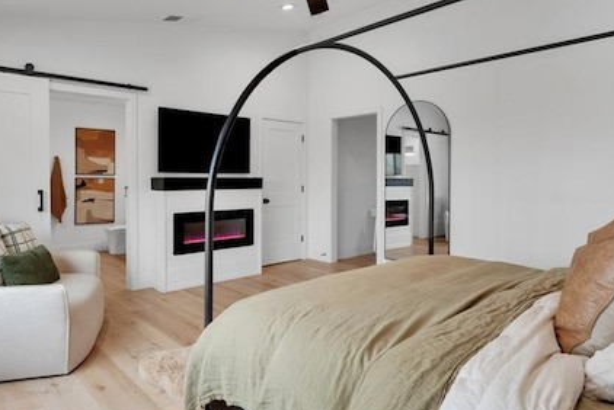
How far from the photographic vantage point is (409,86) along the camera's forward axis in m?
4.84

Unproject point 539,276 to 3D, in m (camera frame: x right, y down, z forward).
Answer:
(1.15, 0.35, 2.28)

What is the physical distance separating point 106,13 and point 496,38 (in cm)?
360

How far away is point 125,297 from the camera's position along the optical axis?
4398mm

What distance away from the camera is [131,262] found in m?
4.64

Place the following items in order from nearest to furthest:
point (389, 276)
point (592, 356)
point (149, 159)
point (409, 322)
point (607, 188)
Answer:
1. point (592, 356)
2. point (409, 322)
3. point (389, 276)
4. point (607, 188)
5. point (149, 159)

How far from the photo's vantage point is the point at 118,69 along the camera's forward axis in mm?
4398

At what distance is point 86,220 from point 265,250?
9.60 feet

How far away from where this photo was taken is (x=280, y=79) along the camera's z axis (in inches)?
228

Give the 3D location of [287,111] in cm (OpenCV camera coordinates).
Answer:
(-27, -125, 589)

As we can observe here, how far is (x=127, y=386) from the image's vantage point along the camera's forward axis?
2626 mm

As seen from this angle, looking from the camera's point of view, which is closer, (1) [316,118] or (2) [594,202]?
(2) [594,202]

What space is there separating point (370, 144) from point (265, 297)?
4963 mm

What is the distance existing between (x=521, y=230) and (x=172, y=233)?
3.37 meters

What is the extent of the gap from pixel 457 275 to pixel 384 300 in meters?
0.65

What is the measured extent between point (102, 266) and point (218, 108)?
2570 mm

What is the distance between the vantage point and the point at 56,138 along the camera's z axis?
6.25 meters

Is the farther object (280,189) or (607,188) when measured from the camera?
(280,189)

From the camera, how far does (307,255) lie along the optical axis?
6289 millimetres

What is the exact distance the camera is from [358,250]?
6.56 metres

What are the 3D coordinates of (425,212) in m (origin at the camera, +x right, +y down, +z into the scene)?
(1.23, 0.08, 4.71)

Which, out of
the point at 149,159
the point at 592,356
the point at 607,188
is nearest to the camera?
the point at 592,356
